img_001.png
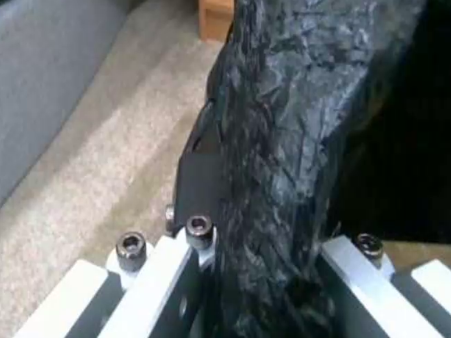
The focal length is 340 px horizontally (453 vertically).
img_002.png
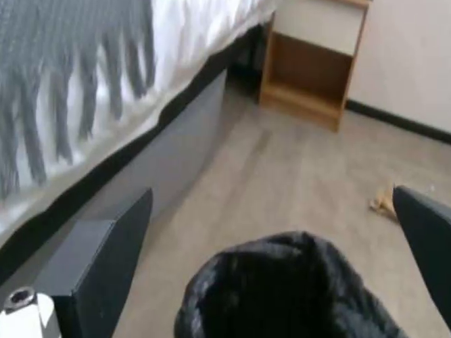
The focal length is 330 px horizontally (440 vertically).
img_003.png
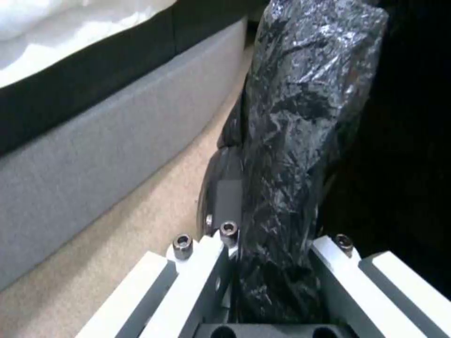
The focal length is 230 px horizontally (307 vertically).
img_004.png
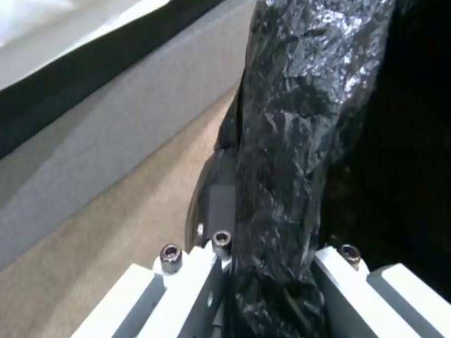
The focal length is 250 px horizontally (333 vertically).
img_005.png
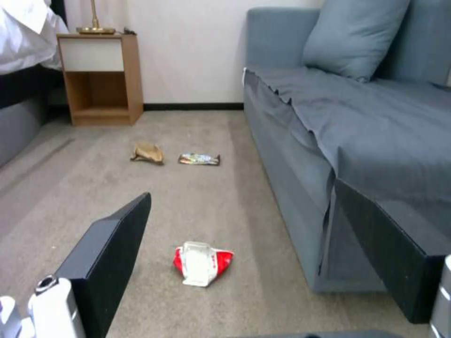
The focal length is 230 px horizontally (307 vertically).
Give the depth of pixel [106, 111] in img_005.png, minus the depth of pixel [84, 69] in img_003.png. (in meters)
1.234 m

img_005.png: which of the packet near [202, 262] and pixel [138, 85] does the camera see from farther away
Pixel [138, 85]

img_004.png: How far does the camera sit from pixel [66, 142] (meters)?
Roughly 0.389 m

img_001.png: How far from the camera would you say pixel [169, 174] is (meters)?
Roughly 0.498 m

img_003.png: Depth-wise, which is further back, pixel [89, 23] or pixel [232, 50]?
Pixel [232, 50]

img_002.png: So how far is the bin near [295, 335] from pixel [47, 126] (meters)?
Roughly 0.368 m

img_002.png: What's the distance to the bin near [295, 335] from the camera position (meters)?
Roughly 0.441 m

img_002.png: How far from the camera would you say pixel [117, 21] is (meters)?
Roughly 0.482 m

